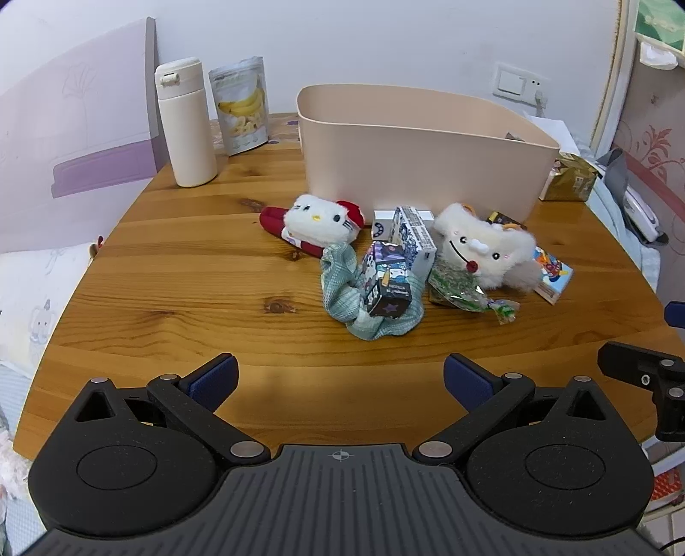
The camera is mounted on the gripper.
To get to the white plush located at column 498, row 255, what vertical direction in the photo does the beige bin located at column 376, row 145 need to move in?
down

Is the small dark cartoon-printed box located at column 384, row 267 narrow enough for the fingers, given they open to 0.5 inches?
no

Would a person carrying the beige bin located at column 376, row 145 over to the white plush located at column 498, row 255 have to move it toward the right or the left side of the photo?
right

